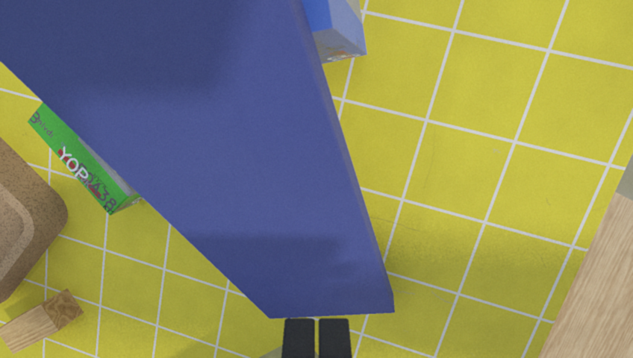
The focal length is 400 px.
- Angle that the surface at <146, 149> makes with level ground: 39°
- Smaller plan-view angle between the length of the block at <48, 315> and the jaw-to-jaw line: 30°
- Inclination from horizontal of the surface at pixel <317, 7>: 0°
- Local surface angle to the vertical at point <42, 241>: 0°
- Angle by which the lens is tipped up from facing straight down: 18°
